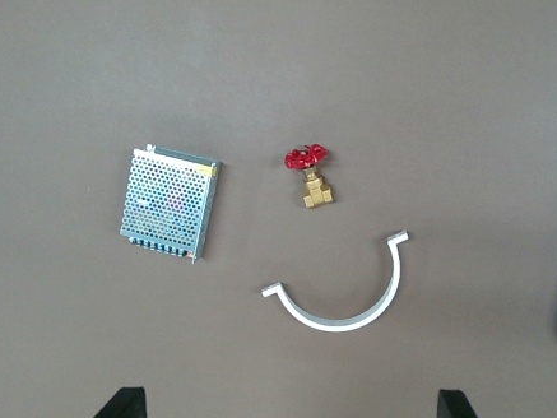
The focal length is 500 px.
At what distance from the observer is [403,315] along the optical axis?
0.631m

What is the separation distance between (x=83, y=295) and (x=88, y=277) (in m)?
0.027

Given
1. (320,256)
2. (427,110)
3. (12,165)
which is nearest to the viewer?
(427,110)

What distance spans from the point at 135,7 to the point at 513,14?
0.458m

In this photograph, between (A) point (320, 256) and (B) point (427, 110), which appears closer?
(B) point (427, 110)

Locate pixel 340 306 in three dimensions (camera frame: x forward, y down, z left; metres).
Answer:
(0.642, 0.129, -0.083)

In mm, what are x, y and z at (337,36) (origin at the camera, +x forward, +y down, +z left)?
(604, -209, -72)

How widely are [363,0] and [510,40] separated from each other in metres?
0.182

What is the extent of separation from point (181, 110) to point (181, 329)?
11.42 inches

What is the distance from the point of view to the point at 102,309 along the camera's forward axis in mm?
689

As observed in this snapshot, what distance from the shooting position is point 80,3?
0.644m

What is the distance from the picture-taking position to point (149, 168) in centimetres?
62.3

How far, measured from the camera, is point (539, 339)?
2.002 ft

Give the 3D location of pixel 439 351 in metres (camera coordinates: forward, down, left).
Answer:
(0.630, 0.188, -0.213)

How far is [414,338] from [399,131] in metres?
0.269

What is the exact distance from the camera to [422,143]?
604 millimetres

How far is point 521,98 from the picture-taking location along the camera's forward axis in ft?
1.906

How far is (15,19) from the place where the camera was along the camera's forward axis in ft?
2.158

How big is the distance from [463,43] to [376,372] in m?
0.433

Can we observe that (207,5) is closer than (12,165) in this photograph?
Yes

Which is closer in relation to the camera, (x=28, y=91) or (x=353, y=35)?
(x=353, y=35)

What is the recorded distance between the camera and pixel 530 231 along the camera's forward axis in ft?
1.958

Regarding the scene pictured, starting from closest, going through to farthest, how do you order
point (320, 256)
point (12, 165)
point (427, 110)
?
point (427, 110)
point (320, 256)
point (12, 165)
